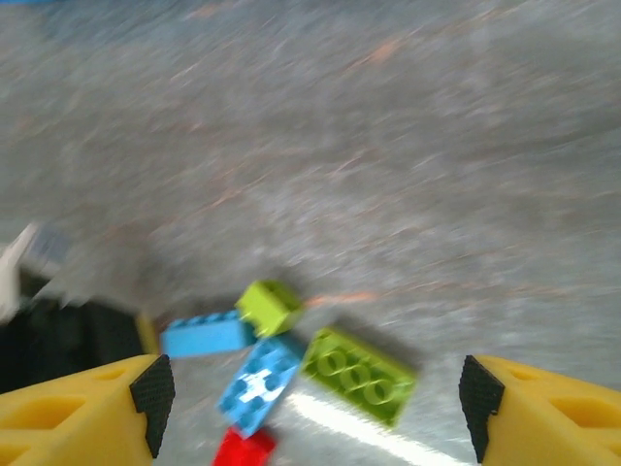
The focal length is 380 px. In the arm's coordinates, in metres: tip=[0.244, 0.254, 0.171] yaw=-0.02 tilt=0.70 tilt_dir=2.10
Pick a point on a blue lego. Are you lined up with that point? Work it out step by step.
Blue lego: at (257, 385)
Spot straight below the gripper: (416, 314)
Error right in the picture ~ -0.100 m
Error up in the picture ~ -0.047 m
Picture right, in the arm's axes = (cos(yaw), sin(yaw)) = (cos(-0.02), sin(-0.02)) = (1.000, -0.020)
Picture up, in the arm's axes = (-sin(yaw), cos(yaw)) = (0.020, 1.000)
Move = error right * picture right + error up * picture up = -0.100 * (1.000, -0.020) + (-0.047) * (0.020, 1.000) = (-0.101, -0.045) m
Target = tip + move = (0.244, 0.254) + (-0.101, -0.045) = (0.143, 0.209) m
Length of the move = sqrt((-0.101)**2 + (-0.045)**2) = 0.111 m
Lined up (within 0.02 m)? 0.111 >= 0.02, so no
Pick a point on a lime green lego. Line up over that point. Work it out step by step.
Lime green lego: at (365, 378)
Spot straight below the gripper: (416, 314)
Error right in the picture ~ -0.027 m
Error up in the picture ~ -0.037 m
Picture right, in the arm's axes = (cos(yaw), sin(yaw)) = (cos(-0.02), sin(-0.02)) = (1.000, -0.020)
Picture up, in the arm's axes = (-sin(yaw), cos(yaw)) = (0.020, 1.000)
Move = error right * picture right + error up * picture up = -0.027 * (1.000, -0.020) + (-0.037) * (0.020, 1.000) = (-0.028, -0.036) m
Target = tip + move = (0.244, 0.254) + (-0.028, -0.036) = (0.216, 0.218) m
Length of the move = sqrt((-0.028)**2 + (-0.036)**2) = 0.046 m
Lined up before moving (within 0.02 m)? 0.046 >= 0.02, so no
